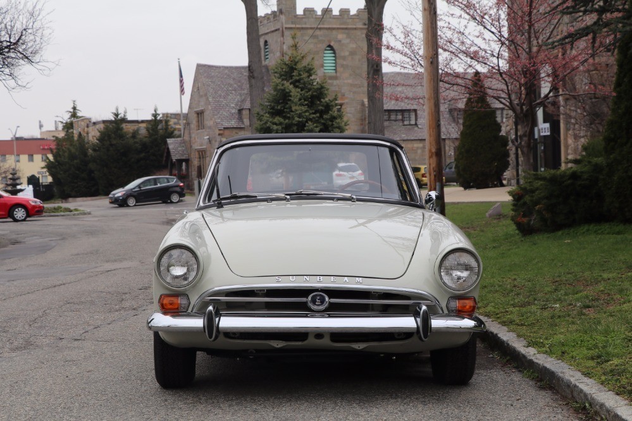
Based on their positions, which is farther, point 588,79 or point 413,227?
point 588,79

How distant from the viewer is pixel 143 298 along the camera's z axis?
9.02 metres

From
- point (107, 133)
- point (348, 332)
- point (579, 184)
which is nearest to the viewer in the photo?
point (348, 332)

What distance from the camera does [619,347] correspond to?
503cm

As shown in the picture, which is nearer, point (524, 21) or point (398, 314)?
point (398, 314)

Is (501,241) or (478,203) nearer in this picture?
(501,241)

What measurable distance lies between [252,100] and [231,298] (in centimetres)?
2310

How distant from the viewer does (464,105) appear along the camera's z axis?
1091 inches

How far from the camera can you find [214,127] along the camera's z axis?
55.1 metres

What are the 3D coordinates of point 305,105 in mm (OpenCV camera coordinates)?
(-363, -3760, 27688)

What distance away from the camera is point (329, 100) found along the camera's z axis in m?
28.6

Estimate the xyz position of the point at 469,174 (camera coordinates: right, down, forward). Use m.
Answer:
(6.05, -1.41, 30.45)

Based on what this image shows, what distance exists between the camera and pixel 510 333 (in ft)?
19.3

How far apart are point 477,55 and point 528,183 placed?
731cm

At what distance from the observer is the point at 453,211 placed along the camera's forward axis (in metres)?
19.5

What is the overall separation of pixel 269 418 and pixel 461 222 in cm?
1284

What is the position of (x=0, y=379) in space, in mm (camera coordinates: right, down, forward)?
(-2154, 1155, 5262)

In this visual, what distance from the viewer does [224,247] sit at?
454 centimetres

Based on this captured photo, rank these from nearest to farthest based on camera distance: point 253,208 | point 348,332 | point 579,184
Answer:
point 348,332, point 253,208, point 579,184

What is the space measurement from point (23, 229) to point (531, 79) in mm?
15953

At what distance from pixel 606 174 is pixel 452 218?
715 centimetres

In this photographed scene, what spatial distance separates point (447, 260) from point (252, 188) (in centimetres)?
190

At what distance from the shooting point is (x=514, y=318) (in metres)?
6.47
